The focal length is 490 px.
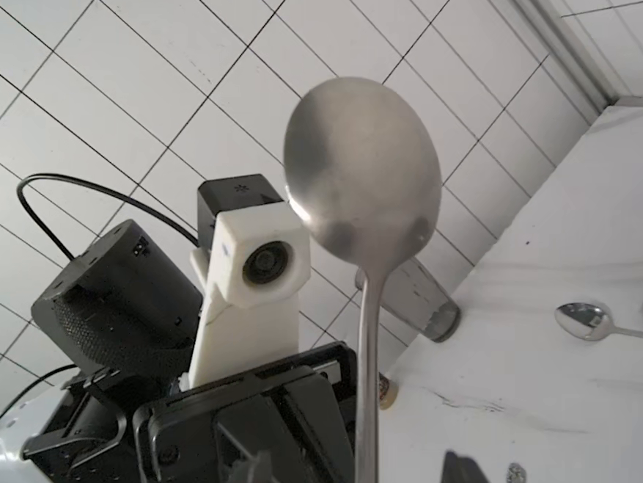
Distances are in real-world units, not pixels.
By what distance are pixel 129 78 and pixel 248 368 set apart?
0.53 metres

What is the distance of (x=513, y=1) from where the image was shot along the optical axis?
672 millimetres

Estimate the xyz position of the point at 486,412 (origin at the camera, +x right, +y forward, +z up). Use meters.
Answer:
(0.185, 0.551, -0.175)

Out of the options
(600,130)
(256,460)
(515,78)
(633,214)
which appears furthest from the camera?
(515,78)

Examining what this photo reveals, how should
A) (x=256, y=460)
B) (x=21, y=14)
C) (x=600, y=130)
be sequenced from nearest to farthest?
(x=256, y=460) → (x=21, y=14) → (x=600, y=130)

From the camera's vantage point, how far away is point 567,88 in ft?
2.39

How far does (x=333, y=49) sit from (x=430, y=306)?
1.162 ft

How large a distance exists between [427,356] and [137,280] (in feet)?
1.73

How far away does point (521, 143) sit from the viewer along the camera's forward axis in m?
0.74

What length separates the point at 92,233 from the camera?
26.36 inches

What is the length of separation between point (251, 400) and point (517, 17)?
696 millimetres

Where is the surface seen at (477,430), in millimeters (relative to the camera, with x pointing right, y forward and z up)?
(173, 546, -191)

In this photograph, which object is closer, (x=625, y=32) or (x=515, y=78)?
(x=625, y=32)

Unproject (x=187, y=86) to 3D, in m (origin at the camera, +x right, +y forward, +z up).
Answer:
(-0.172, 0.642, 0.190)

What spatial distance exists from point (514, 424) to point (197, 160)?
0.49 m

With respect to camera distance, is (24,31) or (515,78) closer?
(24,31)

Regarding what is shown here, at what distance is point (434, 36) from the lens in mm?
679

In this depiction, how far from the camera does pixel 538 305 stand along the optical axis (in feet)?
1.89

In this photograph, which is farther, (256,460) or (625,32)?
(625,32)

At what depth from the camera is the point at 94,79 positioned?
24.47 inches

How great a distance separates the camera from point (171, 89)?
640 millimetres

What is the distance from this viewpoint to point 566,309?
51.2cm

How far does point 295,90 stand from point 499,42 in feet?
1.02
